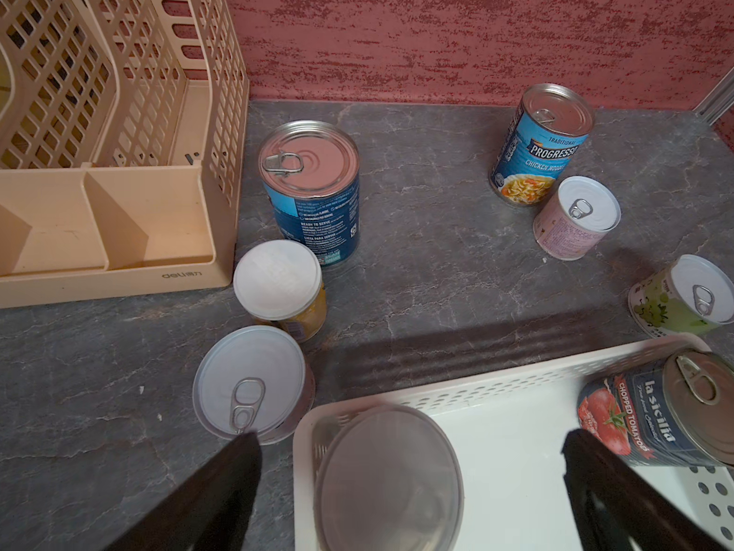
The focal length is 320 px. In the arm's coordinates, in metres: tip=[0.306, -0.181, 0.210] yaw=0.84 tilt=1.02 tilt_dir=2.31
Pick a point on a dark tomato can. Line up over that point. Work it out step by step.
Dark tomato can: pixel (671, 412)
Going straight down, the gripper lands at: (392, 455)
Offset right in the picture ≈ 0.193 m
Offset up in the picture ≈ 0.025 m
Picture right, in the arm's axes = (cos(yaw), sin(yaw)) = (cos(0.84), sin(0.84)) = (0.667, 0.745)
Picture up, in the arm's axes = (-sin(yaw), cos(yaw)) = (-0.745, 0.667)
Move = offset right · picture right + offset up · picture up = 0.193 · (0.667, 0.745) + 0.025 · (-0.745, 0.667) = (0.110, 0.160) m
New position = tip + move = (0.306, -0.181) + (0.110, 0.160) = (0.416, -0.021) m
Length of the move = √(0.110² + 0.160²) = 0.194 m
Lined up already (within 0.02 m)? 0.194 ≥ 0.02, so no
